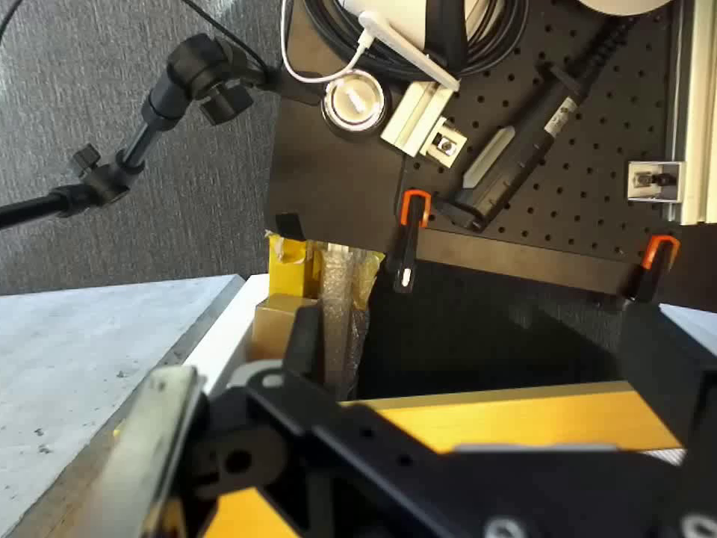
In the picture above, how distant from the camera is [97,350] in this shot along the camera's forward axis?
0.97 metres

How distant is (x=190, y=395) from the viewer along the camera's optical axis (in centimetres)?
10.8

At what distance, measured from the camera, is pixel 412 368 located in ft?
4.75

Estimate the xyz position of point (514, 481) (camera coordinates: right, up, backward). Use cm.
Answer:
(2.5, -3.4, -8.6)

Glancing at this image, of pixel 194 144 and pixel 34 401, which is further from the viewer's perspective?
pixel 194 144

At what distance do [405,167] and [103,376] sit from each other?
0.59m

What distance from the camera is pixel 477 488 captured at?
0.07 metres

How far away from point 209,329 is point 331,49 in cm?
66.2

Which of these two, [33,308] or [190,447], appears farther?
[33,308]

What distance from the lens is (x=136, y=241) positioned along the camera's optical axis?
1.40 m

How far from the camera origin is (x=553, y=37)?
53.4cm

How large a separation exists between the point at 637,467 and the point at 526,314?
1370mm

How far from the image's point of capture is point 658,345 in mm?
138

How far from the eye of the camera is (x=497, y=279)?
1387mm

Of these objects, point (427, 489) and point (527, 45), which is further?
point (527, 45)

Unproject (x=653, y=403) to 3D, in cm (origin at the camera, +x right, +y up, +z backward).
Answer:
(7.7, -3.5, -14.1)

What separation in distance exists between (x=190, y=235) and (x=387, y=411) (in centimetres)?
90.0

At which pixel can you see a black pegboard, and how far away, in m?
(571, 217), 0.573 m
